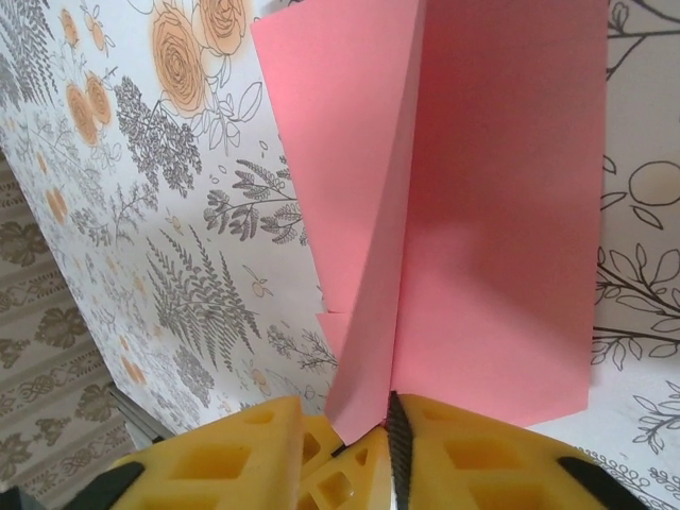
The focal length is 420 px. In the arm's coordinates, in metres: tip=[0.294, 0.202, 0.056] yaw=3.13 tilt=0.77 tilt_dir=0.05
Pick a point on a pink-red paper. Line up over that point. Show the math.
Pink-red paper: at (485, 334)
Where the gripper would land: (454, 320)
Error right in the picture ~ 0.009 m
Error up in the picture ~ 0.000 m
Picture right, in the arm's axes = (cos(yaw), sin(yaw)) = (cos(3.13), sin(3.13)) = (-1.000, 0.012)
Picture up, in the arm's axes = (-sin(yaw), cos(yaw)) = (-0.012, -1.000)
Move = error right * picture right + error up * picture up = 0.009 * (-1.000, 0.012) + 0.000 * (-0.012, -1.000) = (-0.009, 0.000) m
New position = tip + move = (0.294, 0.202) + (-0.009, 0.000) = (0.285, 0.202) m
Distance to move = sqrt((-0.009)**2 + 0.000**2) = 0.009 m
Already lined up (within 0.02 m)? 0.009 < 0.02, so yes
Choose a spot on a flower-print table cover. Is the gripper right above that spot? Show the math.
Flower-print table cover: at (140, 140)
Where the gripper would land: (454, 320)
Error right in the picture ~ -0.194 m
Error up in the picture ~ 0.028 m
Picture right, in the arm's axes = (cos(yaw), sin(yaw)) = (cos(3.13), sin(3.13)) = (-1.000, 0.012)
Picture up, in the arm's axes = (-sin(yaw), cos(yaw)) = (-0.012, -1.000)
Move = error right * picture right + error up * picture up = -0.194 * (-1.000, 0.012) + 0.028 * (-0.012, -1.000) = (0.194, -0.030) m
New position = tip + move = (0.294, 0.202) + (0.194, -0.030) = (0.488, 0.172) m
Distance to move = sqrt(0.194**2 + (-0.030)**2) = 0.196 m
Lined up (within 0.02 m)? 0.196 >= 0.02, so no
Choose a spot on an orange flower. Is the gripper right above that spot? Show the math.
Orange flower: at (81, 112)
Where the gripper would land: (454, 320)
Error right in the picture ~ -0.277 m
Error up in the picture ~ 0.037 m
Picture right, in the arm's axes = (cos(yaw), sin(yaw)) = (cos(3.13), sin(3.13)) = (-1.000, 0.012)
Picture up, in the arm's axes = (-sin(yaw), cos(yaw)) = (-0.012, -1.000)
Move = error right * picture right + error up * picture up = -0.277 * (-1.000, 0.012) + 0.037 * (-0.012, -1.000) = (0.277, -0.040) m
New position = tip + move = (0.294, 0.202) + (0.277, -0.040) = (0.571, 0.162) m
Distance to move = sqrt(0.277**2 + (-0.040)**2) = 0.280 m
Lined up (within 0.02 m)? 0.280 >= 0.02, so no
